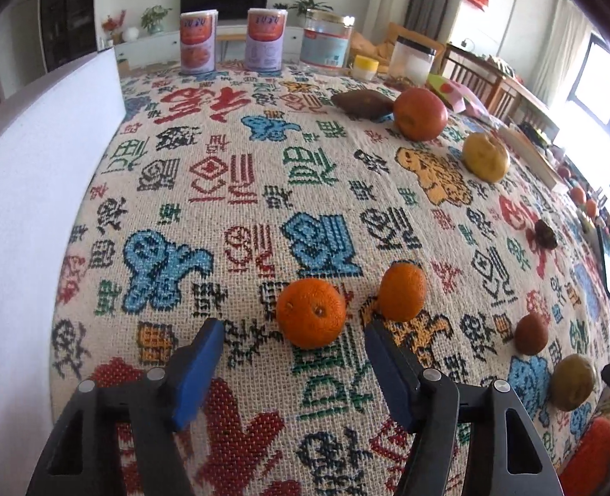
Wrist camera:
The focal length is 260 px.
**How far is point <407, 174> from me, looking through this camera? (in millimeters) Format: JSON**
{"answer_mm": 229}

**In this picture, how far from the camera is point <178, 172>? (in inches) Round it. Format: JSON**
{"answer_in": 7}

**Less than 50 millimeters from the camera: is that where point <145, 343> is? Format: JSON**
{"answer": false}

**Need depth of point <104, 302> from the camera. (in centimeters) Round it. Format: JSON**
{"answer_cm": 11}

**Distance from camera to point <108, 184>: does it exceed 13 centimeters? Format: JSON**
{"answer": true}

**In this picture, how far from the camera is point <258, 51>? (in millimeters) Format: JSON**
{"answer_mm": 328}

